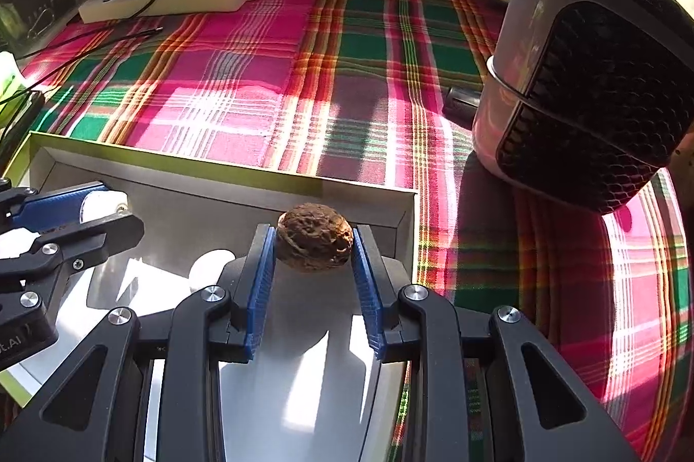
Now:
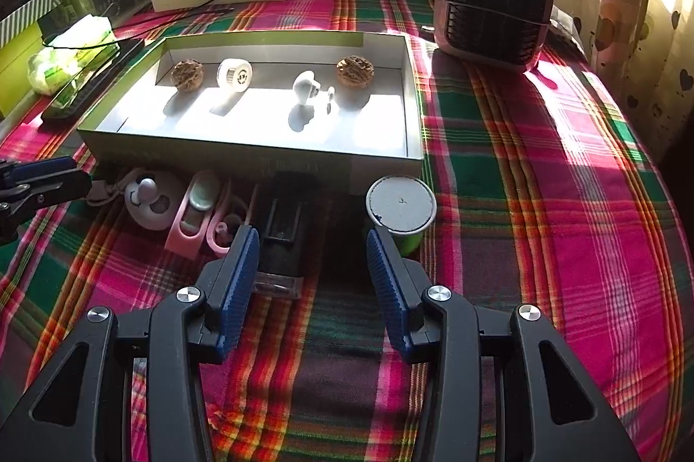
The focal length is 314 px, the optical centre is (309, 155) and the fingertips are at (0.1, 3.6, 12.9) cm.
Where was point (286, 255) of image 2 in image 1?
out of view
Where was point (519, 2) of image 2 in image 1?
[642, 121]
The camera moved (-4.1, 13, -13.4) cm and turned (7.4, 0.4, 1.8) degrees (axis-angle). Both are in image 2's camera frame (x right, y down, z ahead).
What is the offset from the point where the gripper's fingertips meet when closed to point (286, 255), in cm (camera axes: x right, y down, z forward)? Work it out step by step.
Same point in image 1: out of view, so can't triangulate
Estimated depth ≈ 13.9 cm
Right of the camera ≈ -1.1 cm
Down from the camera ≈ 4.6 cm
Offset = (right, down, depth) - fingertips = (-1.1, 4.6, 13.9) - (0.1, 3.6, 12.9) = (-1.2, 1.0, 1.0) cm
Between the fingers? maybe
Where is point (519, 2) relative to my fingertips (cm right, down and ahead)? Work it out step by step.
Same point in image 1: (642, 121)
Lens distortion: too large to triangulate
Estimated depth ≈ 20.9 cm
Right of the camera ≈ 18.8 cm
Down from the camera ≈ -13.7 cm
Offset = (right, down, depth) - fingertips = (18.8, -13.7, 20.9) - (0.1, 3.6, 12.9) = (18.7, -17.3, 8.0) cm
Between the fingers? no
